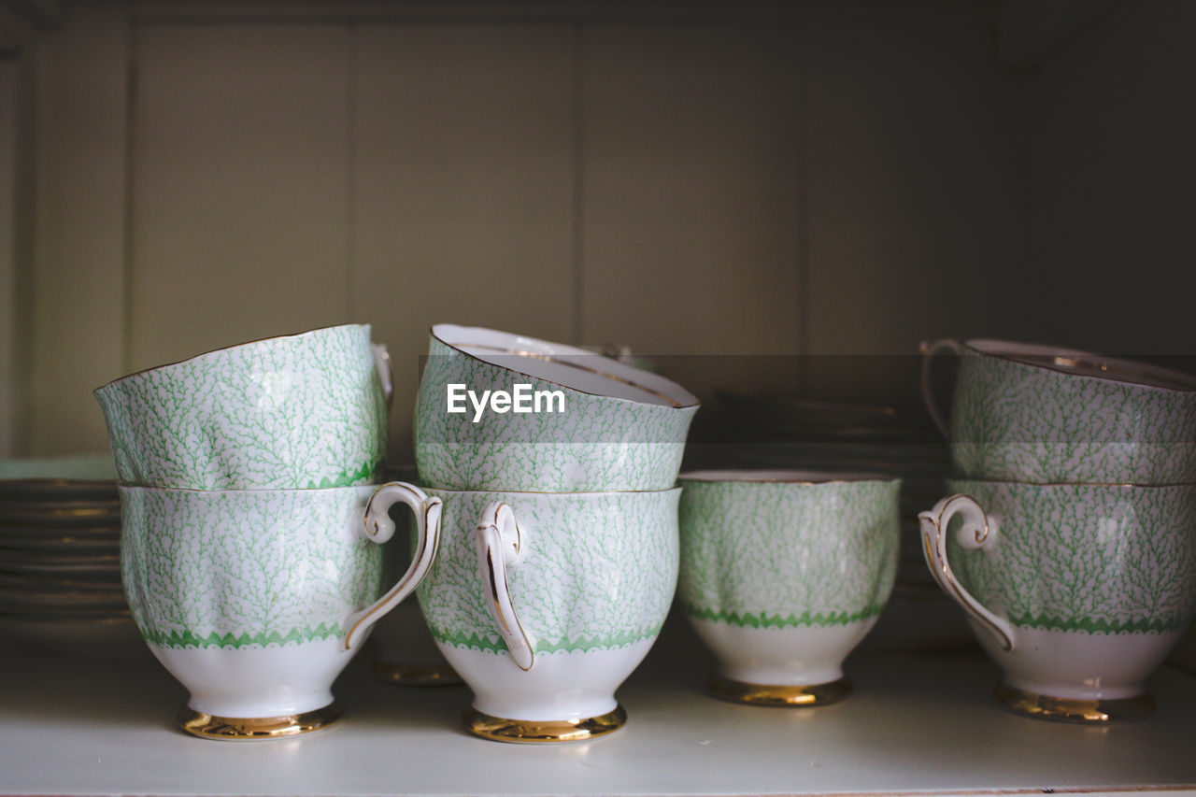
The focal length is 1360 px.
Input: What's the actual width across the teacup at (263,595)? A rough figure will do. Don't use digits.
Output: Eight centimetres.
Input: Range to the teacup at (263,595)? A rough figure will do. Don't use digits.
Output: Forty-two centimetres.
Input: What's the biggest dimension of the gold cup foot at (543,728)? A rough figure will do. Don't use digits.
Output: Five centimetres.
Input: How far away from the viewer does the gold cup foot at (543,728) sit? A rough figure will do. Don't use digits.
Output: Forty-three centimetres.
